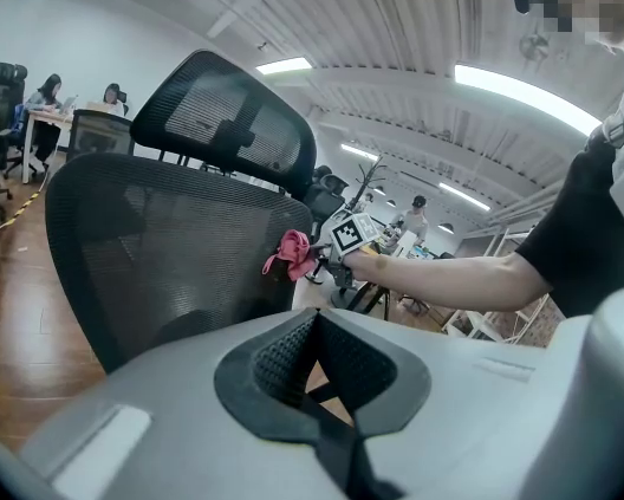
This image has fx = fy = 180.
camera to pixel (279, 229) distance pls
(in meters) No need to be exact. -> 0.4 meters.
Say which is more distant from the camera: pixel (437, 136) or pixel (342, 73). -> Pixel (437, 136).
Which of the two, pixel (312, 298) or pixel (210, 122), is further from the camera? -> Pixel (312, 298).
Pixel (192, 241) vs pixel (287, 75): is the first one nearer the camera? True or false? -> True.
How far is pixel (342, 73) to pixel (210, 122)? (in meters) No need to be exact. -> 3.1 meters.
Roughly how far is pixel (437, 136) from pixel (312, 298) in the actual scene? (in meters) No need to be exact. -> 3.5 meters.
